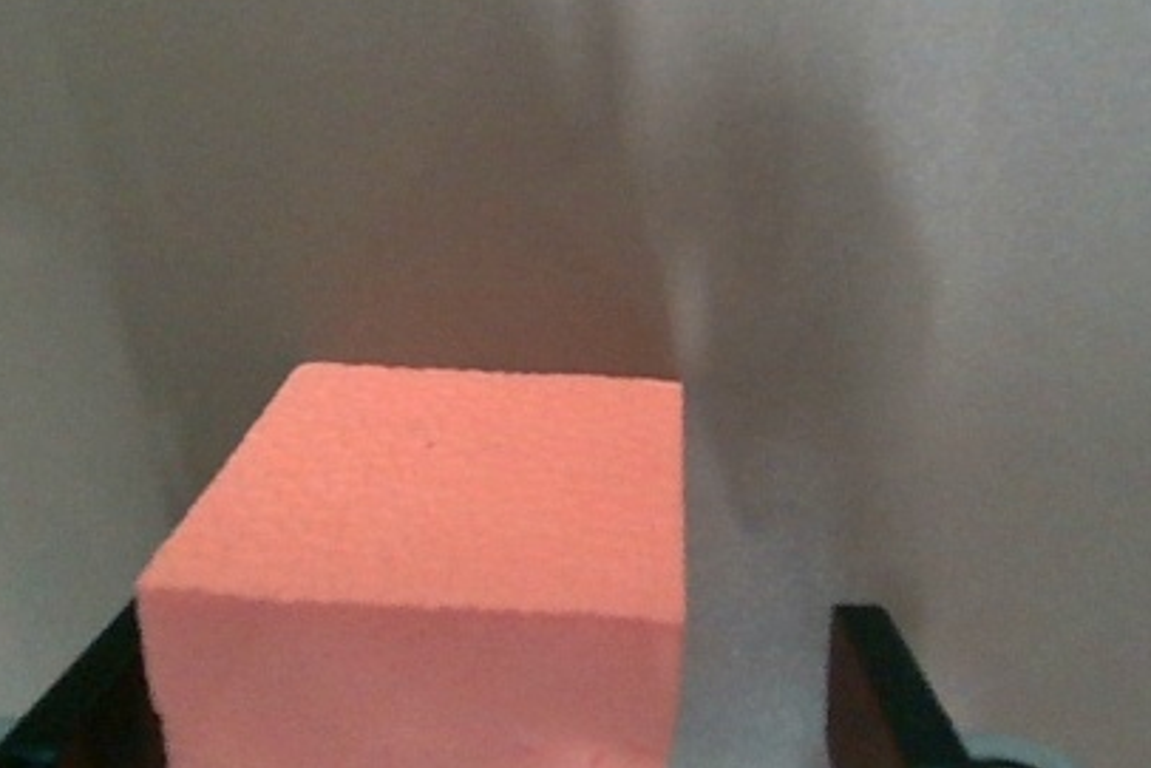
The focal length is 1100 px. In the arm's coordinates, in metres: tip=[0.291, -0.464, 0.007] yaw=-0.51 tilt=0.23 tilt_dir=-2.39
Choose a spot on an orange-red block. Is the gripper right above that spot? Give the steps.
Orange-red block: at (412, 616)
Spot straight below the gripper: (512, 662)
Error right in the picture: about -0.004 m
Error up in the picture: about 0.039 m
Picture right, in the arm's axes = (cos(yaw), sin(yaw)) = (cos(-0.51), sin(-0.51)) = (0.873, -0.488)
Picture up, in the arm's axes = (-sin(yaw), cos(yaw)) = (0.488, 0.873)
Move = error right * picture right + error up * picture up = -0.004 * (0.873, -0.488) + 0.039 * (0.488, 0.873) = (0.016, 0.036) m
Target = tip + move = (0.291, -0.464) + (0.016, 0.036) = (0.307, -0.428) m
Distance to move = sqrt(0.016^2 + 0.036^2) = 0.039 m
Lined up (within 0.02 m)? 0.039 >= 0.02, so no
